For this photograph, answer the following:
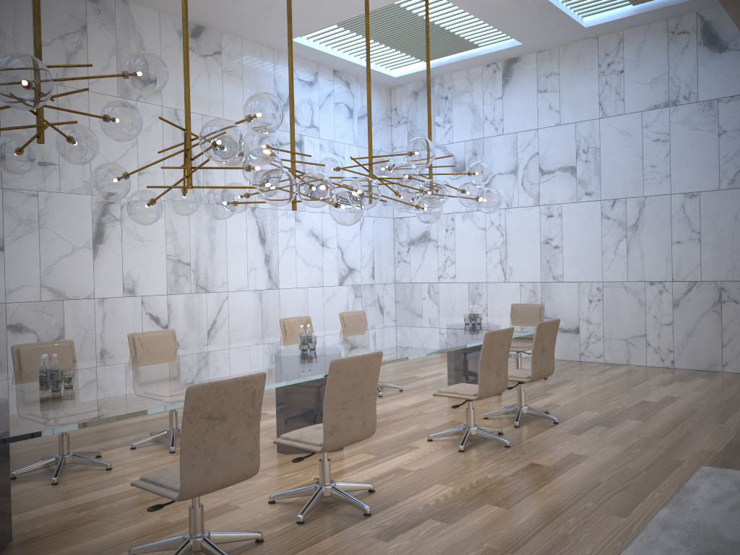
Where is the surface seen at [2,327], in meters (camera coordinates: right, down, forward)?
(-3.99, 0.54, 6.95)

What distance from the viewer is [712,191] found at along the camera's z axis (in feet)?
29.0

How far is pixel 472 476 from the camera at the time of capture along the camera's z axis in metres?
4.66

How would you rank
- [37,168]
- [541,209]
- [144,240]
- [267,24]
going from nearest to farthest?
[37,168] → [144,240] → [267,24] → [541,209]

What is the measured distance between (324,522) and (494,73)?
893 centimetres

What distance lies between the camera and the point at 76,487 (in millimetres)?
4627

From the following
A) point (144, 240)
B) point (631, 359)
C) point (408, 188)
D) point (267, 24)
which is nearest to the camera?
point (408, 188)

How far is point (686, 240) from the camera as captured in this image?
29.8 feet

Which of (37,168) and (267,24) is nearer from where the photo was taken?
(37,168)

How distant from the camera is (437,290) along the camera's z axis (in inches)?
463

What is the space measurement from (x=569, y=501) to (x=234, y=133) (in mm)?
3185

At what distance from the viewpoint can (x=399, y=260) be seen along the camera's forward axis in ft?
40.4

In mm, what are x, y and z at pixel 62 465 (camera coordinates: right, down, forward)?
(-2343, 1429, 4884)

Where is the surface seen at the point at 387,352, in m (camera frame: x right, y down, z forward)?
(0.15, 0.62, 5.30)

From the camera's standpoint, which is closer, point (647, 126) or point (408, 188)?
point (408, 188)

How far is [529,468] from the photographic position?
481 centimetres

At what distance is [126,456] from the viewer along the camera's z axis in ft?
17.7

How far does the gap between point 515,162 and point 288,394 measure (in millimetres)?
6850

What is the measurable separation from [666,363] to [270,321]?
5.89 metres

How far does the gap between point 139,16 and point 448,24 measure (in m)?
4.32

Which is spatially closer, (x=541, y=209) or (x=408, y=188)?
(x=408, y=188)

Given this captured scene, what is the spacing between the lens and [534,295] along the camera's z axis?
10.6m

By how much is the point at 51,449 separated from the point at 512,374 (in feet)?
14.1
